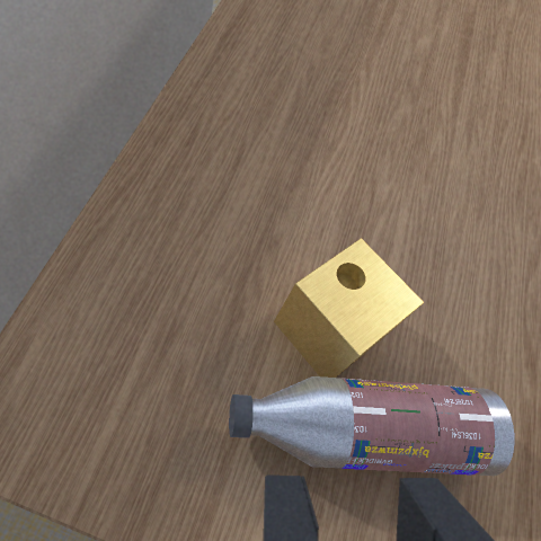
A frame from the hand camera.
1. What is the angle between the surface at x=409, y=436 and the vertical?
~65 deg
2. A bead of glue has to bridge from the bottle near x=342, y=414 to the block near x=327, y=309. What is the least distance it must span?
~0.5 centimetres
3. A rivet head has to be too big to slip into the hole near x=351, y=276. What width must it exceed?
~2.4 centimetres
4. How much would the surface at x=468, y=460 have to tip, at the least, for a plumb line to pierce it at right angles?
~53 deg
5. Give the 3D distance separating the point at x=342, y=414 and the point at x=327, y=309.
~7.5 centimetres
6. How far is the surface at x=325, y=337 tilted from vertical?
~0 deg
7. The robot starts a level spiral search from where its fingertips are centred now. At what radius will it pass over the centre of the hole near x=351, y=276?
~19.5 centimetres
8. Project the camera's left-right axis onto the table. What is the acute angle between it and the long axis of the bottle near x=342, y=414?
~1 deg
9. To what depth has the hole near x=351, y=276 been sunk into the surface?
~1.8 centimetres
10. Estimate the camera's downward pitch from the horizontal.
~59 deg
